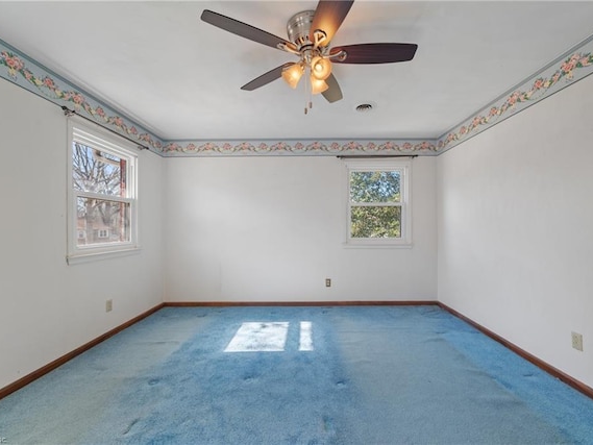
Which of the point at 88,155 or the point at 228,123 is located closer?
the point at 88,155

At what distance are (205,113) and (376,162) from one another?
2262mm

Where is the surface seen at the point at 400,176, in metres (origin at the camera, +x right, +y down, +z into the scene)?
(1.49, -0.65, 3.77)

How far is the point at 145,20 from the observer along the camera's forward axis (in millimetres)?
1556

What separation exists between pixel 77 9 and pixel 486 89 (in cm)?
296

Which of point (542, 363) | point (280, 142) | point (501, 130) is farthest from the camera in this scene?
point (280, 142)

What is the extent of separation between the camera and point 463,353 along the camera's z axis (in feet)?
7.48

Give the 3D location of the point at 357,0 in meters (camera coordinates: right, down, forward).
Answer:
(0.32, -1.15, 1.38)

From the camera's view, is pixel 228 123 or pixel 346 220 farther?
pixel 346 220

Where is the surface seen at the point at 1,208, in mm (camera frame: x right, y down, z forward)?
(-1905, -87, 1795)

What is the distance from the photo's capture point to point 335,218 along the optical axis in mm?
3692

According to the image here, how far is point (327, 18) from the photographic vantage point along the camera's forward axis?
1261mm

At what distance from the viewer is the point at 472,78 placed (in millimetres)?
2118

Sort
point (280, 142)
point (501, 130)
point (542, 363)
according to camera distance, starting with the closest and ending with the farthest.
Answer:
point (542, 363) → point (501, 130) → point (280, 142)

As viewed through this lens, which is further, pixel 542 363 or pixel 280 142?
pixel 280 142

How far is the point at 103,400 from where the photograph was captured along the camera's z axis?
5.78 feet

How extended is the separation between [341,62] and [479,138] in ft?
6.82

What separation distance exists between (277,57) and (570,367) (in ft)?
9.78

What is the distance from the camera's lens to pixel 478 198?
2790 mm

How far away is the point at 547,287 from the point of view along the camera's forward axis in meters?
2.00

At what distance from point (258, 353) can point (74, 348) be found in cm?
156

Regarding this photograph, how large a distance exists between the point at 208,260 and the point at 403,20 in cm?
331

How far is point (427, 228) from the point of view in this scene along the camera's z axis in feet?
12.1
